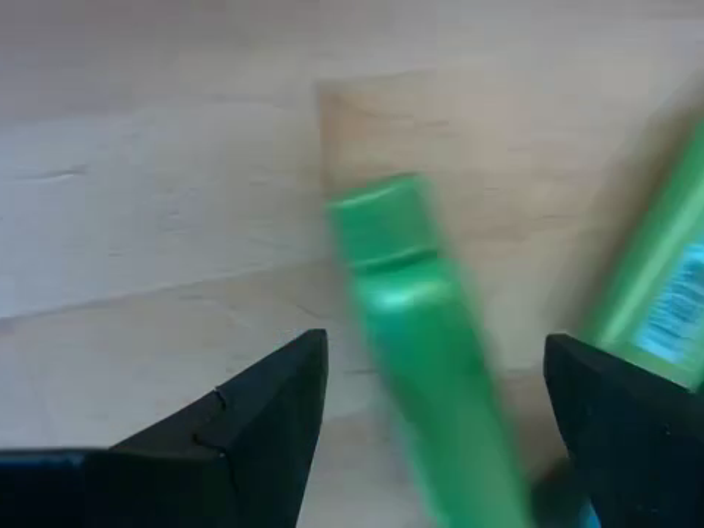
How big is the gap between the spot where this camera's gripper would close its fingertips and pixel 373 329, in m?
0.017

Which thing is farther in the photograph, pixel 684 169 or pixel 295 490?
pixel 684 169

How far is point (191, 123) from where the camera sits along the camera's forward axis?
0.383 ft

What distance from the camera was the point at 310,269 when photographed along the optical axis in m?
0.129

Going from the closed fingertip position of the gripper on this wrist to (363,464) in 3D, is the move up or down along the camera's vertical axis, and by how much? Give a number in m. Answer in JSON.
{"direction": "down", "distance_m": 0.041}

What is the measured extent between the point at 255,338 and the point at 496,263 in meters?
0.072

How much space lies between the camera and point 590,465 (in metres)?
0.083

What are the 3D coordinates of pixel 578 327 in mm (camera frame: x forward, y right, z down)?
(149, 74, 21)

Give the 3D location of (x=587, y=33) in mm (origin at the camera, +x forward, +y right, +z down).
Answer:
(129, 67, -66)

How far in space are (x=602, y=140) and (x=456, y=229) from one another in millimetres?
53

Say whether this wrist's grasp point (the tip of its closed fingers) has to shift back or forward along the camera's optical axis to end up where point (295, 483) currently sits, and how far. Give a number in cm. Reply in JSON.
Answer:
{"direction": "back", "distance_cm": 2.3}

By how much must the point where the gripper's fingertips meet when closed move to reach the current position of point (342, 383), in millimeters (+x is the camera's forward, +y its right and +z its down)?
(30, -22, 15)

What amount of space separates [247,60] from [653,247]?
11.6 centimetres

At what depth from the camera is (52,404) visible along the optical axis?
12.5 cm

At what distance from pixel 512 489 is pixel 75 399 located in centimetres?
11.6

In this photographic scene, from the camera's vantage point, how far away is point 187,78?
11.4 centimetres

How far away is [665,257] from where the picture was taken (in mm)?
120

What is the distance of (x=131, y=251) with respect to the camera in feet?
0.395

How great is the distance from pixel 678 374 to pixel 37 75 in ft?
0.578

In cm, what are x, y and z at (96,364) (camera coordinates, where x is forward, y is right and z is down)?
(12.5, -6.4, 2.5)

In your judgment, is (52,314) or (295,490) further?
(52,314)

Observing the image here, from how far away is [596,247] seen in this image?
0.144 m

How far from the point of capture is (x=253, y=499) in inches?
2.62

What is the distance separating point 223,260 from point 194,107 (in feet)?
0.123
